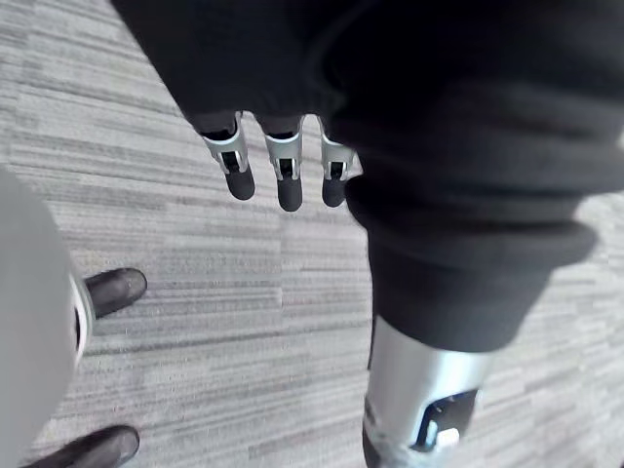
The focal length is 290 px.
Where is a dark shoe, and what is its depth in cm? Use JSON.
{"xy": [118, 288], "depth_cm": 48.8}
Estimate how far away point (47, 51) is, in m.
0.51
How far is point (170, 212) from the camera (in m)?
0.57
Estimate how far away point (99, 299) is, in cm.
46.1
